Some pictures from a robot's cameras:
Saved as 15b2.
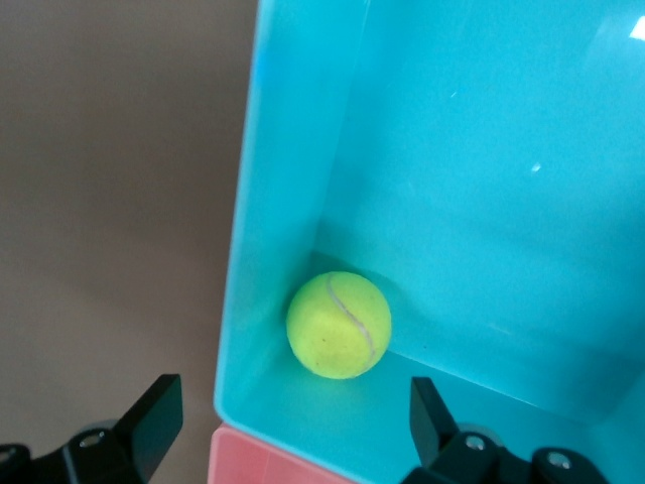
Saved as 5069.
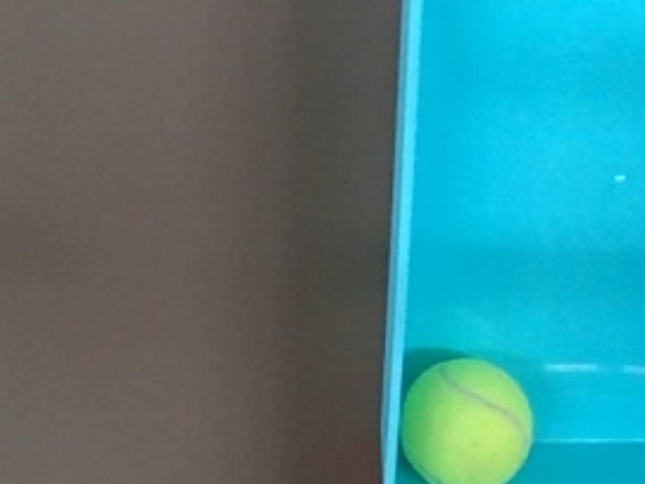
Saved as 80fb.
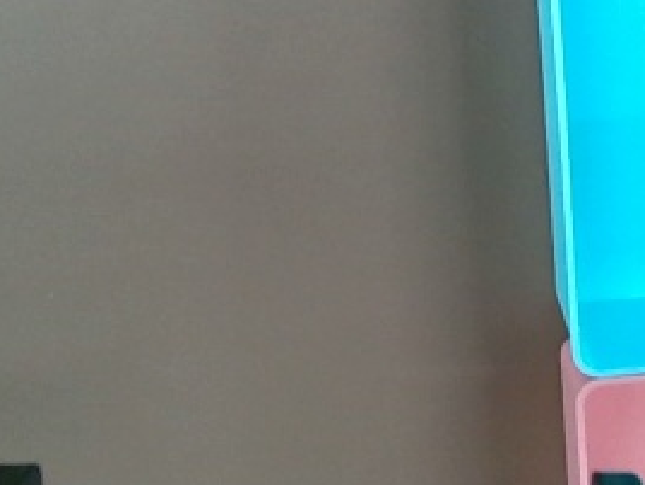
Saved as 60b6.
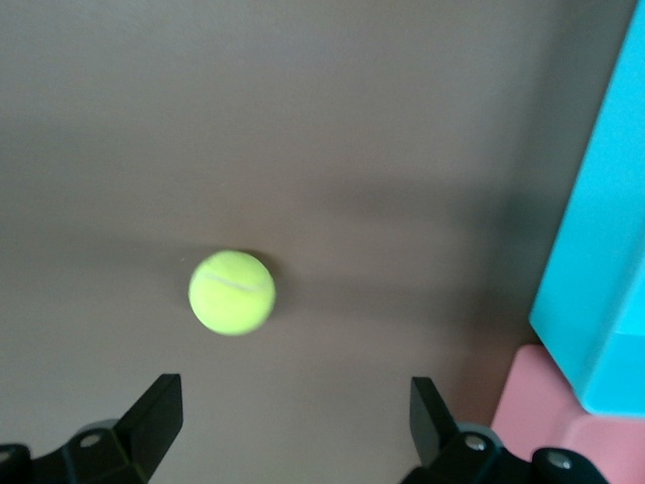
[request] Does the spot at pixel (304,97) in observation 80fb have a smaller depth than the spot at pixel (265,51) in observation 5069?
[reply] No
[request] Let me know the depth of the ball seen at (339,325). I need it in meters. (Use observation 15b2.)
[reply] 0.224
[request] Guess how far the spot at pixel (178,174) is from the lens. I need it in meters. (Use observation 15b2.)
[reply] 0.264
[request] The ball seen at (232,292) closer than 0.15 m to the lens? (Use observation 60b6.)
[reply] No
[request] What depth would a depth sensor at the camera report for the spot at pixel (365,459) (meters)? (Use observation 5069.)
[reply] 0.502
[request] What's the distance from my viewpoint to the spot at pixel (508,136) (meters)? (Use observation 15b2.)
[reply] 0.200
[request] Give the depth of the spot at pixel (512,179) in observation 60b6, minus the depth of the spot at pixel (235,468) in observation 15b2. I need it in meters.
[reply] 0.101
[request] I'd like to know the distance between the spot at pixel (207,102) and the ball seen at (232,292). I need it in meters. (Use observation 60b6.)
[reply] 0.152
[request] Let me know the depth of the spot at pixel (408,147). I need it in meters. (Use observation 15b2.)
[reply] 0.217
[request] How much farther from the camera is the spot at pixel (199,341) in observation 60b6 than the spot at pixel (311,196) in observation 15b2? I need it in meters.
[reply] 0.162
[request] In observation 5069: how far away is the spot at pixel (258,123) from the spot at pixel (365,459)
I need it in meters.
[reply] 0.195
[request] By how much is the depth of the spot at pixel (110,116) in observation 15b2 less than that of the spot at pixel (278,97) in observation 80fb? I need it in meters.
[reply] 0.310
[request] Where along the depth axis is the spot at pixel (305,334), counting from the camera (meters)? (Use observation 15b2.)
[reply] 0.231
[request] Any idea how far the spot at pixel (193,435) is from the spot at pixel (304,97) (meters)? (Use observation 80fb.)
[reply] 0.230
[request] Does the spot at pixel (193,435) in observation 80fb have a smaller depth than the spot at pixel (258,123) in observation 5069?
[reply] No
